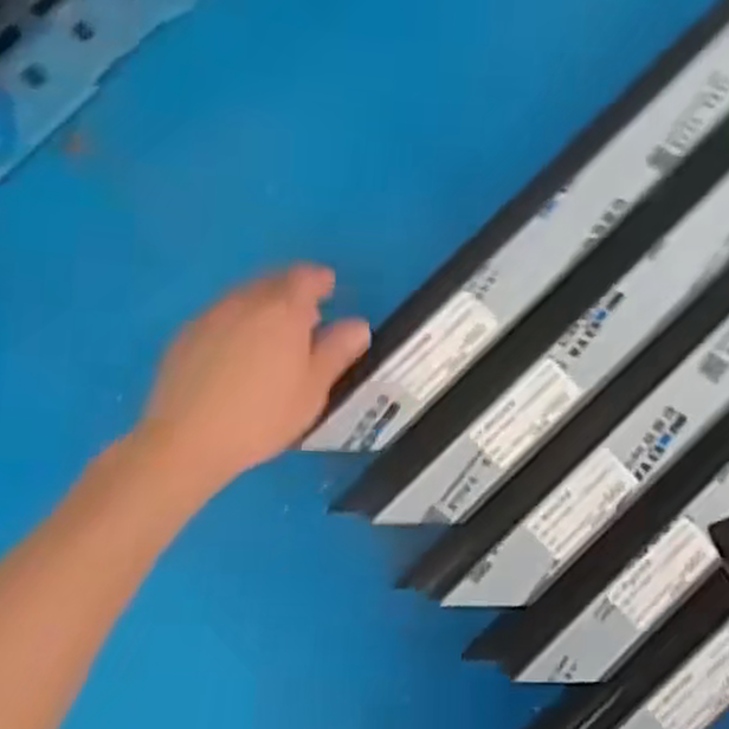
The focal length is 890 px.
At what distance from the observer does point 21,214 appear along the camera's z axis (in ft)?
2.118

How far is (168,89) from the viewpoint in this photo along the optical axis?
0.656 meters

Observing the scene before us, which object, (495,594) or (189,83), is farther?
(189,83)

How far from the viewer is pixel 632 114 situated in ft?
1.812

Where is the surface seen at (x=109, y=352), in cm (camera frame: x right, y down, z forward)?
(-18.2, -1.0, 70.1)

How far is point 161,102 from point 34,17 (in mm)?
90

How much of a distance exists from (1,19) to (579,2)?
2.174 ft

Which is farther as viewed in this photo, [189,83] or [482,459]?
[189,83]

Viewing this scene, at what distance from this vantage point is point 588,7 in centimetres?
102.6

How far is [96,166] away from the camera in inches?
25.74

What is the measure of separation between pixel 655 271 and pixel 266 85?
12.97 inches

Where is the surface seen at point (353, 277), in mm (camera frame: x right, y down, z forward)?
(-6, -75, 768)

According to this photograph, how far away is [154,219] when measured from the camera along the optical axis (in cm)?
68.7

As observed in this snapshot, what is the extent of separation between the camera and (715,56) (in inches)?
21.38

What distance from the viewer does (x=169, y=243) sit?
27.49 inches

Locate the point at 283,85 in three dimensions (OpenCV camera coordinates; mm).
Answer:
(-58, -212, 692)

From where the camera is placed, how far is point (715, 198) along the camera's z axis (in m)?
0.535

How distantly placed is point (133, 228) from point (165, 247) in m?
0.027

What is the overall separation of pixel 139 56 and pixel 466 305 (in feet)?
0.937

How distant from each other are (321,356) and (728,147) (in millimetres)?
290
